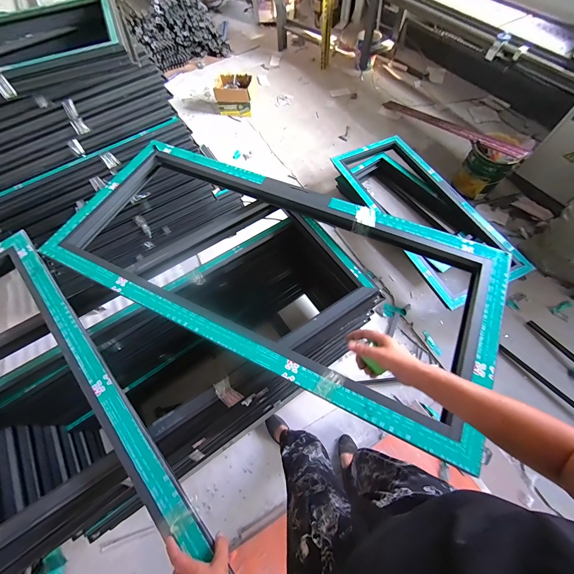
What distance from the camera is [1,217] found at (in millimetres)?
1120

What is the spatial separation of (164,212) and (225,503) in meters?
1.561

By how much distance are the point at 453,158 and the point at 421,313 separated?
4.996ft

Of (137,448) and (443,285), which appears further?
(443,285)

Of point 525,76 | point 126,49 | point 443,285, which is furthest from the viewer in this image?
point 525,76

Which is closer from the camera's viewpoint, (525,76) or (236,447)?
(236,447)

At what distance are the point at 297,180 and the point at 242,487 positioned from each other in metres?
2.154

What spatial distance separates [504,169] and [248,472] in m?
2.379

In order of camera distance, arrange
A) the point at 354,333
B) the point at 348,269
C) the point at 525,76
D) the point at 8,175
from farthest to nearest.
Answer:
1. the point at 525,76
2. the point at 8,175
3. the point at 348,269
4. the point at 354,333

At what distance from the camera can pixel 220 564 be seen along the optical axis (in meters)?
0.442

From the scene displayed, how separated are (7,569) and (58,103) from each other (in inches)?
59.78

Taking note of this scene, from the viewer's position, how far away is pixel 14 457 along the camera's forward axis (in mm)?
867

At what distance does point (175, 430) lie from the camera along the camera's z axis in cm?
71.2

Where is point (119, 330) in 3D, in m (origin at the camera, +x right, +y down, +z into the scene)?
(-0.593, 0.152, 0.903)

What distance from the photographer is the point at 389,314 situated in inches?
61.79

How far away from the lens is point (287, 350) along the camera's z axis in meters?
0.633

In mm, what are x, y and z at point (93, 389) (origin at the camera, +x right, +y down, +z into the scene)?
(-464, 247, 614)

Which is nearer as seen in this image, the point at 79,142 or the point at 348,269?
the point at 348,269

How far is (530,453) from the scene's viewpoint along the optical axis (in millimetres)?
360

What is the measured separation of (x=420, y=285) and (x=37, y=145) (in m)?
2.035

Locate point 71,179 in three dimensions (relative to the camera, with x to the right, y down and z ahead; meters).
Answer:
(-0.993, -0.495, 1.181)

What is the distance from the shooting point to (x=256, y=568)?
3.584 feet

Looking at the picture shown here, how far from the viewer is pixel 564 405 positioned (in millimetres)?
1287
